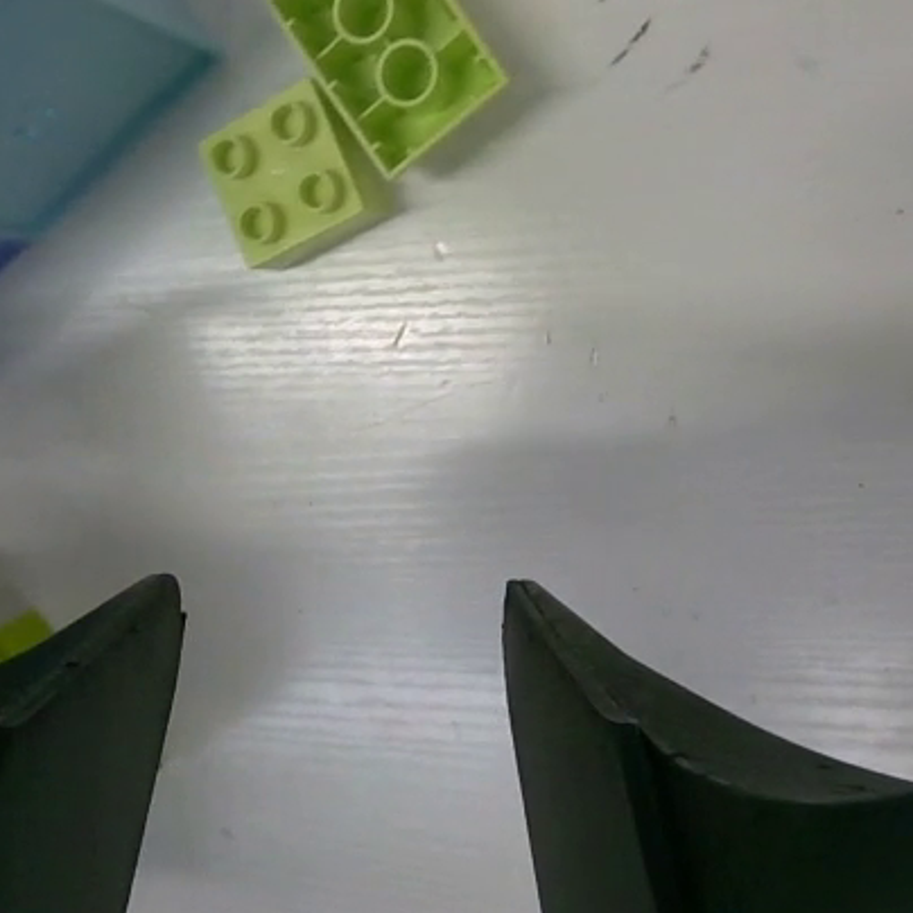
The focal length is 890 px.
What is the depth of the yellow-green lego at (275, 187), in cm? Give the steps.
Physical size ≈ 3.2 cm
Opposite edges: (229, 216), (351, 143)
Size in pixels = sqrt((351 - 229)^2 + (216 - 143)^2) = 142 px
Depth = focal length * physical size / size in pixels = 890 * 3.2 / 142 = 20.1 cm
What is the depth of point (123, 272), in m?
0.238
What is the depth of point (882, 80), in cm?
17.4
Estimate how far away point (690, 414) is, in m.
0.200
